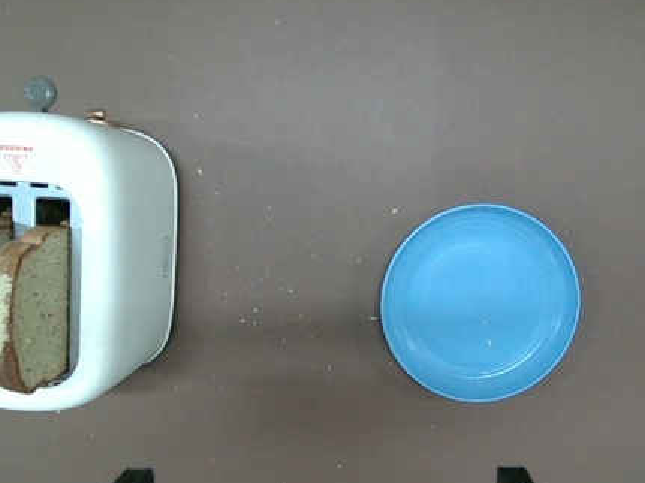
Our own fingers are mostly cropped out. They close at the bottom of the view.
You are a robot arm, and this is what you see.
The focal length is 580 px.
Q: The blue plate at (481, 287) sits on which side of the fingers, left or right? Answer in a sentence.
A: To reach the blue plate at (481, 287), the hand has to go right.
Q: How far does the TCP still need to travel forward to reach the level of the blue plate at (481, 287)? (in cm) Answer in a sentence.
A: The blue plate at (481, 287) lies ahead of the gripper tips, along the gripper axis, by 42.5 cm.
